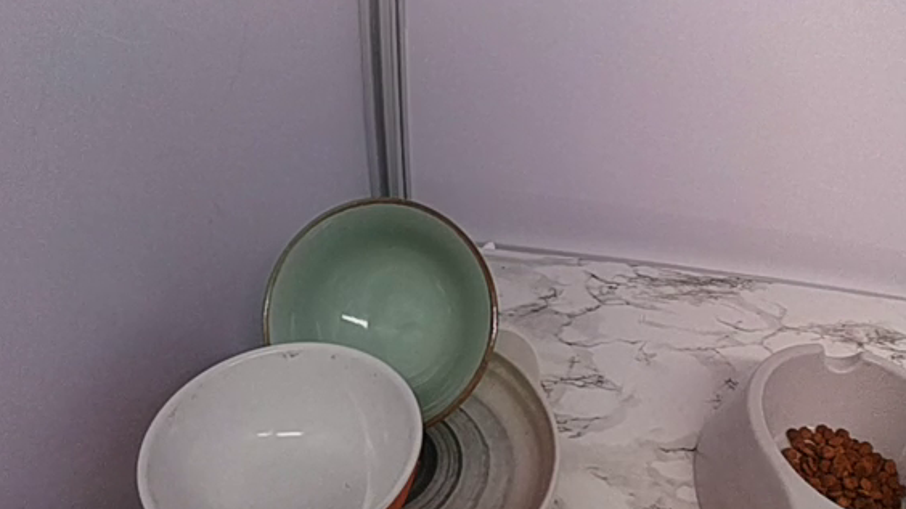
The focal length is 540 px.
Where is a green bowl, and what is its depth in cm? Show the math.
Location: (384, 280)
Edges: (289, 245), (491, 348)
Span in pixels = sqrt((491 - 289)**2 + (348 - 245)**2) = 227 px
Actual span ~ 11.6 cm
Depth = focal length * actual span / span in pixels = 540 * 11.6 / 227 = 27.6 cm
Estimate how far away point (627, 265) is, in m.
0.450
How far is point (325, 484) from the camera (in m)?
0.229
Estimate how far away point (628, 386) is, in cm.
32.1
